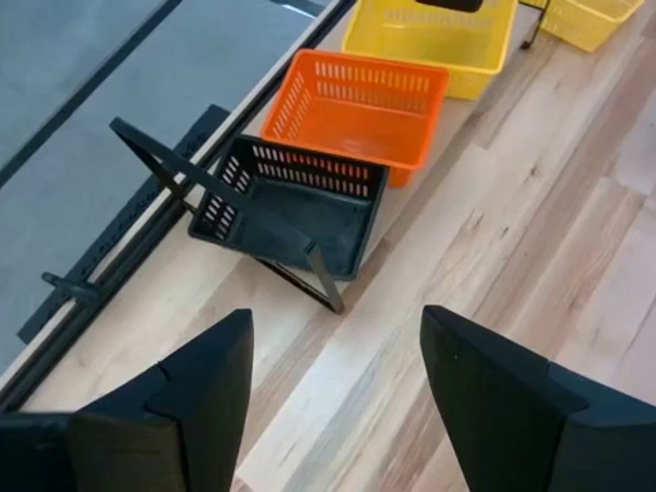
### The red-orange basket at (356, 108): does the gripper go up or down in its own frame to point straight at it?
Up.

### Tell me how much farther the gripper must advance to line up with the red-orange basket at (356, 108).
407 millimeters.

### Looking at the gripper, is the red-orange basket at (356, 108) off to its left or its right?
Right.

